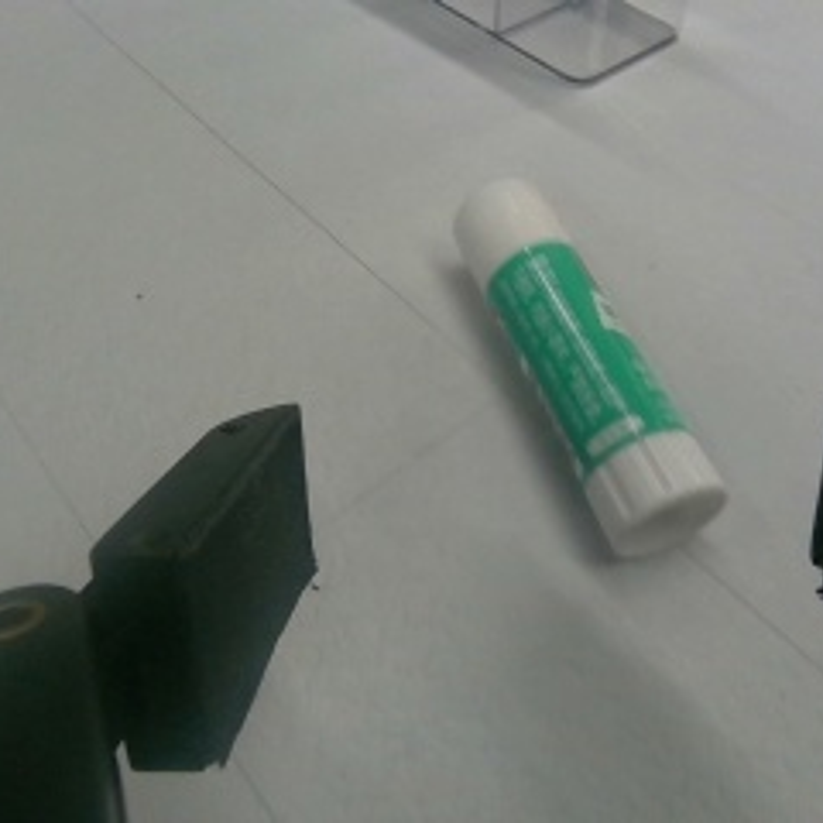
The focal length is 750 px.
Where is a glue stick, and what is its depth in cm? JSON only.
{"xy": [639, 464], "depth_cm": 14.4}
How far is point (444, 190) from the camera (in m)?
0.223
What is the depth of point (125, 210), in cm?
21.3
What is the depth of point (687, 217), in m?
0.221
